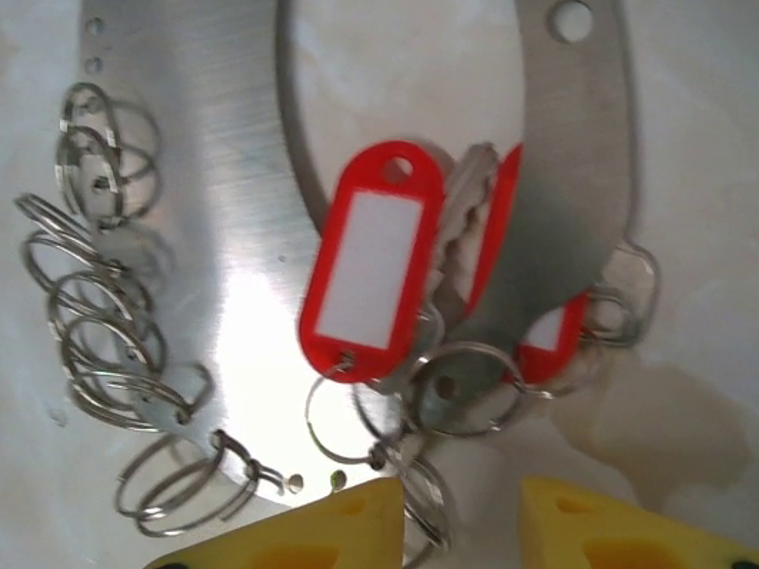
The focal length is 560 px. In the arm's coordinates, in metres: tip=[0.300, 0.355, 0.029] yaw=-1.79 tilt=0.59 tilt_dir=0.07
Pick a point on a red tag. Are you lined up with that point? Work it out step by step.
Red tag: at (363, 299)
Going straight down, the gripper lands at: (476, 481)
Offset right in the picture ≈ -0.020 m
Offset up in the picture ≈ 0.035 m
Picture right, in the arm's axes = (cos(yaw), sin(yaw)) = (cos(-1.79), sin(-1.79)) = (-0.217, -0.976)
Picture up, in the arm's axes = (-sin(yaw), cos(yaw)) = (0.976, -0.217)
Move = offset right · picture right + offset up · picture up = -0.020 · (-0.217, -0.976) + 0.035 · (0.976, -0.217) = (0.039, 0.012) m
Goal = tip + move = (0.300, 0.355) + (0.039, 0.012) = (0.339, 0.367) m
Distance to move = √(0.039² + 0.012²) = 0.041 m
Lined up (within 0.02 m)? 0.041 ≥ 0.02, so no
